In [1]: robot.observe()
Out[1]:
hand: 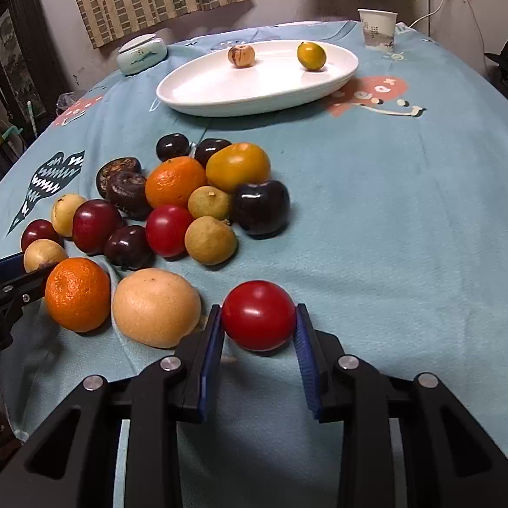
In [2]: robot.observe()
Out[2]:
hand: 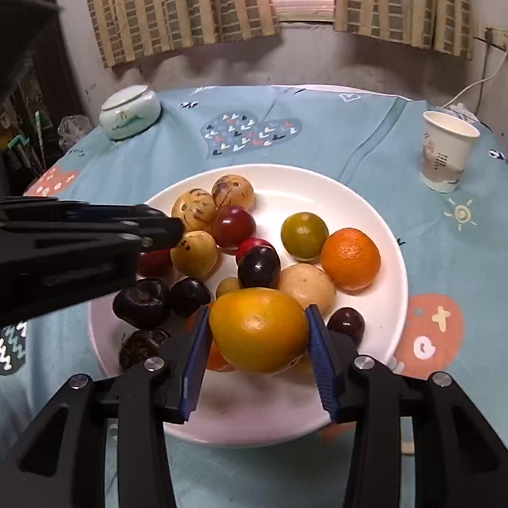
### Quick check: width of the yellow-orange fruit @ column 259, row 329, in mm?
Approx. 37 mm.

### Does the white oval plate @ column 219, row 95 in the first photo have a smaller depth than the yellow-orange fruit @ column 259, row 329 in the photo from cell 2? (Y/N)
N.

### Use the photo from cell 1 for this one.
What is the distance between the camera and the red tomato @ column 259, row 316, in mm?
Approx. 102 mm.

